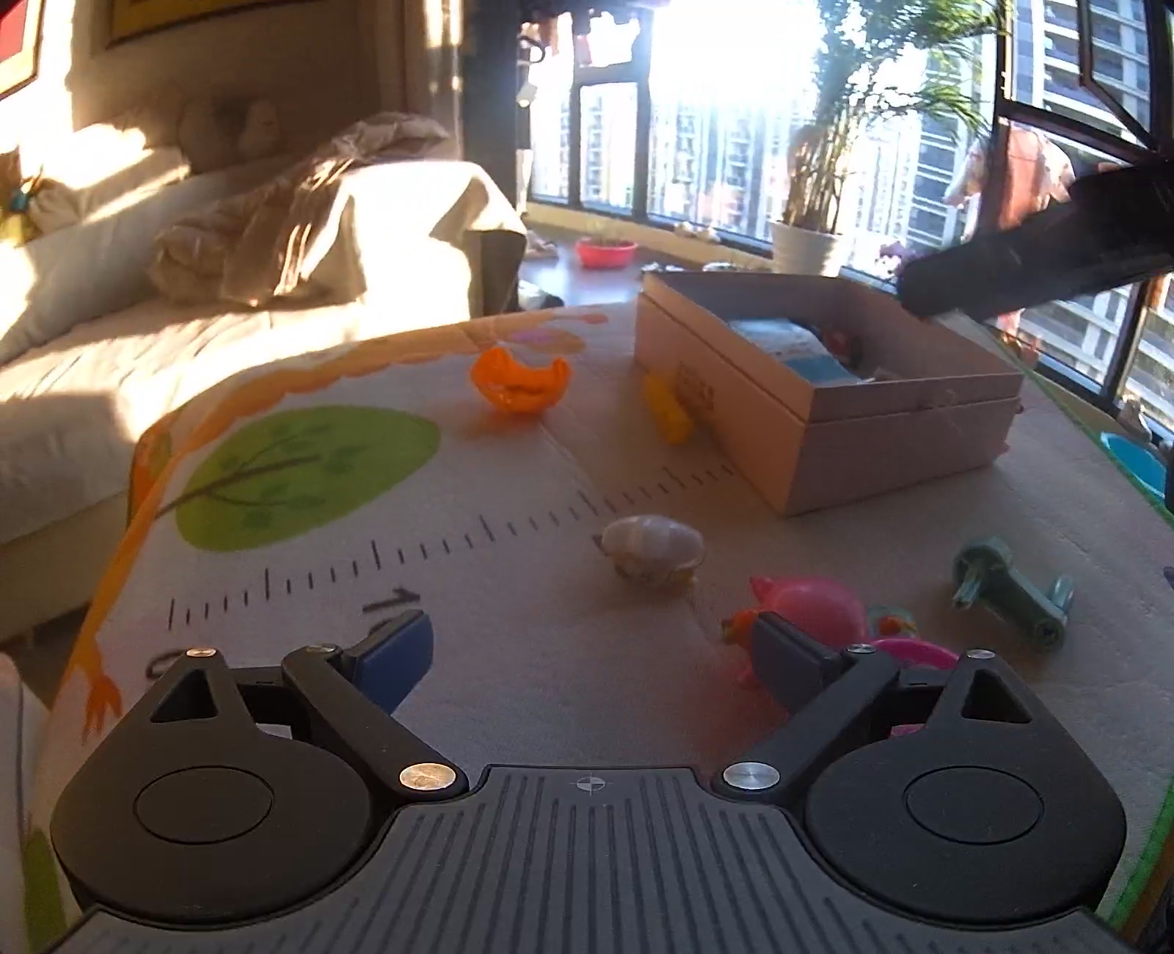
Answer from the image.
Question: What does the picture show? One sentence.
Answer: A robot gripper faces a printed mat with small colourful toys and a pink box on it, in a sunlit room with a sofa and large windows.

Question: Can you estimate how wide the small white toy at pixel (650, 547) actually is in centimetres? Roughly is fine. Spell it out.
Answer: Three centimetres

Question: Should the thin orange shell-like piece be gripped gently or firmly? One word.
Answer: Gently

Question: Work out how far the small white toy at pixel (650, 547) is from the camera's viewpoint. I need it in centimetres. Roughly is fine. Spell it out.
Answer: Twenty-one centimetres

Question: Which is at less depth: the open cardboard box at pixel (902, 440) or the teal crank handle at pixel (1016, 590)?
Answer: The teal crank handle

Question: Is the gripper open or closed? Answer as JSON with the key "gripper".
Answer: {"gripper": "open"}

